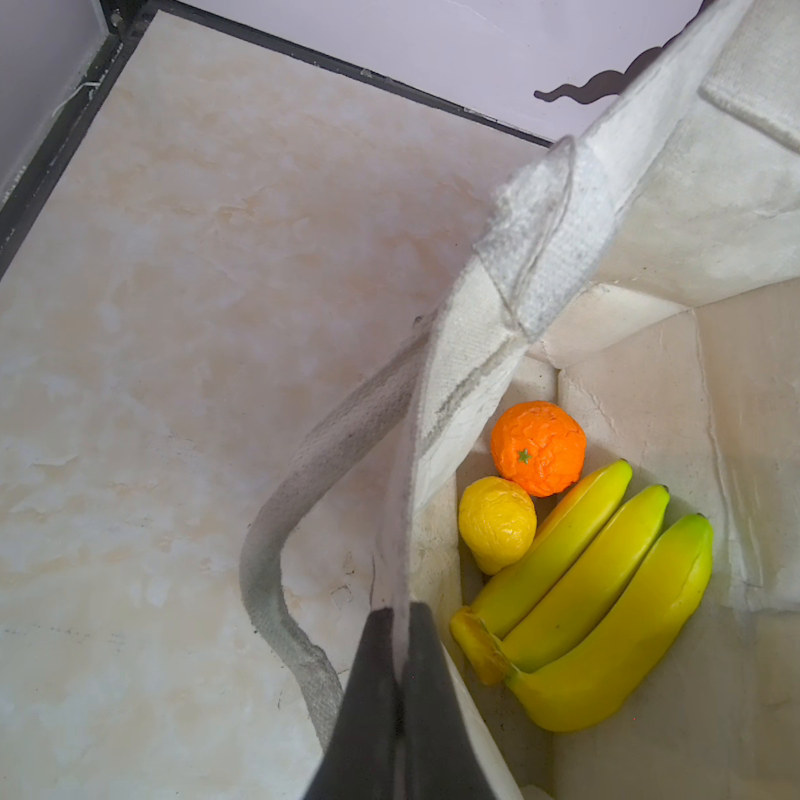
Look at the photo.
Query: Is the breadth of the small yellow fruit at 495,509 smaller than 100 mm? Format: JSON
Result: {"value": true}
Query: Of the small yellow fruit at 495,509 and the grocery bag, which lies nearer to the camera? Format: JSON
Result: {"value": "grocery bag"}
